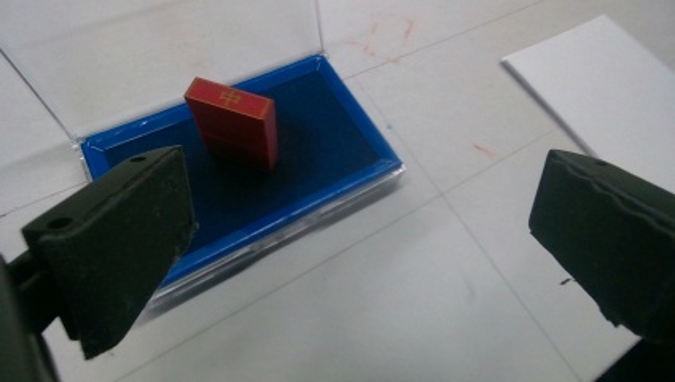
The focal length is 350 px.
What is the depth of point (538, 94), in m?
0.221
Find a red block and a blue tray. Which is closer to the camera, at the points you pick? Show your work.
Red block: at (233, 113), depth ≈ 13.3 cm
Blue tray: at (338, 158), depth ≈ 17.4 cm
Compare the depths: 13.3 < 17.4
Closer to the camera: red block
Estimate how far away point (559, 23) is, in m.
0.256
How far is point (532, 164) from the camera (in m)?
0.201
